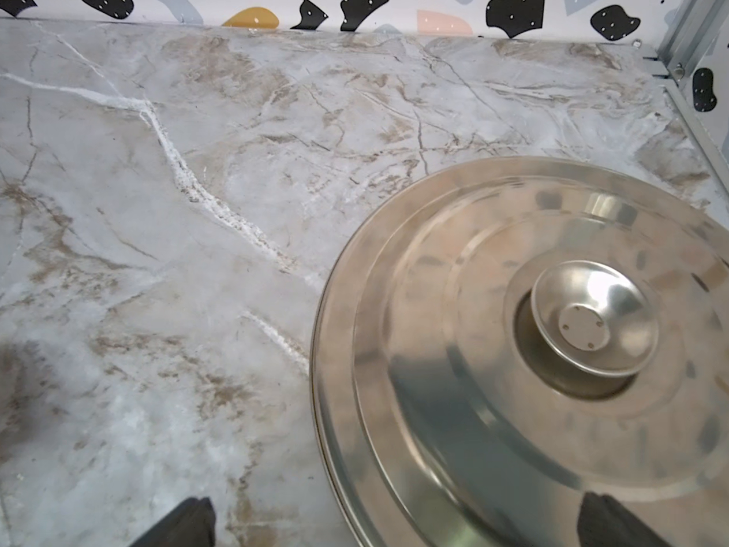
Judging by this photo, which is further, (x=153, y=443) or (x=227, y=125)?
(x=227, y=125)

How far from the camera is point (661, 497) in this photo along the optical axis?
5.37 inches

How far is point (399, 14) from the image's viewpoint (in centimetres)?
38.7

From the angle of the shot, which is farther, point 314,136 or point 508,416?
point 314,136

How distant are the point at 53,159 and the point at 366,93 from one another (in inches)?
8.58

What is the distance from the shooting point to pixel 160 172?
270mm

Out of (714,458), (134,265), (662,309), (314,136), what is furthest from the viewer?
(314,136)

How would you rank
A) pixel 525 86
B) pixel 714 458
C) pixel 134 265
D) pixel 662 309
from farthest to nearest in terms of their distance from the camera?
pixel 525 86 → pixel 134 265 → pixel 662 309 → pixel 714 458

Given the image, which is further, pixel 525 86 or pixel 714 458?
pixel 525 86

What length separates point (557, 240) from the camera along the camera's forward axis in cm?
20.6

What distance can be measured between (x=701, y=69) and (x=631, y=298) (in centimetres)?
33.4

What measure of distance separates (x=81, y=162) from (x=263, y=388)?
20.4 cm

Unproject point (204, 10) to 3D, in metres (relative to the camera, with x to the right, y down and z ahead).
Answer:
(-0.154, -0.239, 0.408)

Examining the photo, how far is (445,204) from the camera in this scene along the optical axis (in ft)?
0.768

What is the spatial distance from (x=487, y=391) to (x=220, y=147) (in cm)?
23.3

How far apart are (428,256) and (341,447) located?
10.1 centimetres

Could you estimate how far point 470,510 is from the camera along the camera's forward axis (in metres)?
0.144

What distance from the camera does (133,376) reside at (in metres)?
0.192

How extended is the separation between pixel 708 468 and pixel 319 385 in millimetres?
167

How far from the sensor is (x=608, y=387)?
0.519ft

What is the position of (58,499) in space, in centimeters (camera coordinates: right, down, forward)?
(-12.2, 8.5, 16.4)

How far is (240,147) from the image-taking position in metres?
0.282

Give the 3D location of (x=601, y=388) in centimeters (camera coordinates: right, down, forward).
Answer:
(10.4, 4.7, 15.8)
